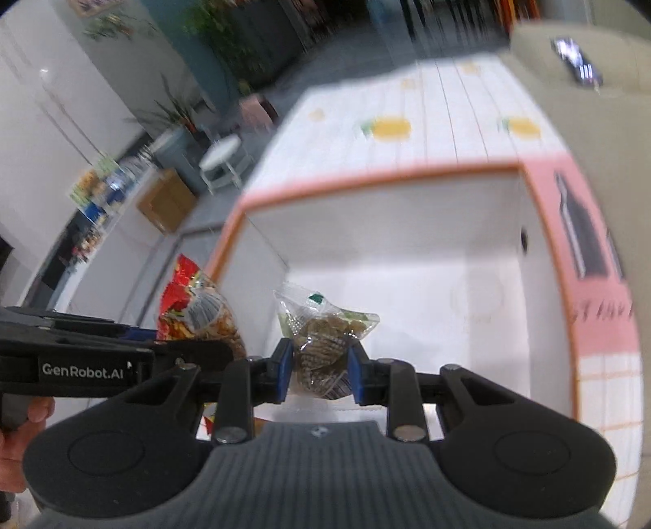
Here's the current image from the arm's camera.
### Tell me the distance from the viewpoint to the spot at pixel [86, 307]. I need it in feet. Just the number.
3.7

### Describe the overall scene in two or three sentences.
A black gripper with blue parts is in front of an open container with a white interior, with a clear bag of brownish food between its fingers and a red snack packet to the left. The container sits on a white gridded cloth with a pink border and yellow fruit prints. Behind it is a room with a grey tiled floor, a white stool, plants and a beige sofa with a phone on it.

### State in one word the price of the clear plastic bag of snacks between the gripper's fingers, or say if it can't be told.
Unknown

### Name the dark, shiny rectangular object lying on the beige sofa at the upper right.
A smartphone

